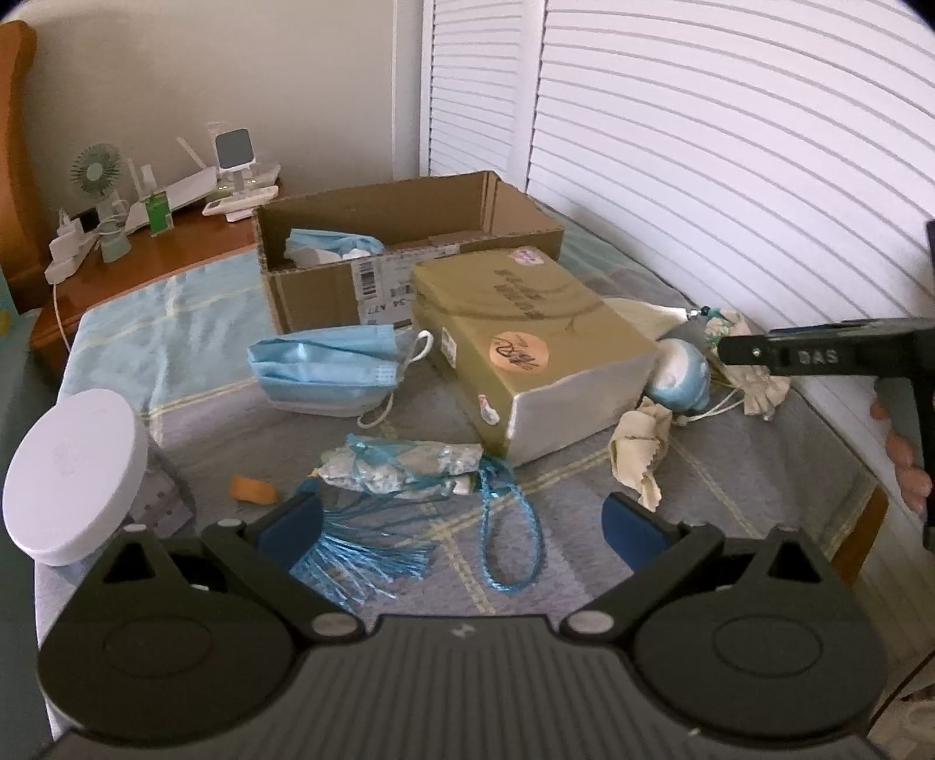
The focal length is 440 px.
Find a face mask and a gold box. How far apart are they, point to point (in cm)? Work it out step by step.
Face mask: pixel (328, 369), depth ≈ 22.0 cm
Gold box: pixel (526, 351), depth ≈ 20.9 cm
Difference across the image ≈ 10.2 cm
Depth difference = 22.0 − 20.9 = 1.1 cm
Distance = √(difference across the image² + depth difference²) = √(10.2² + 1.1²) = 10.3 cm
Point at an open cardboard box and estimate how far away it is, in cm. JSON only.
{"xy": [409, 258], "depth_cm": 27.2}
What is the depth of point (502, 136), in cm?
61.0
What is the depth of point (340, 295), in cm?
27.0
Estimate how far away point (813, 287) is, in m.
0.258
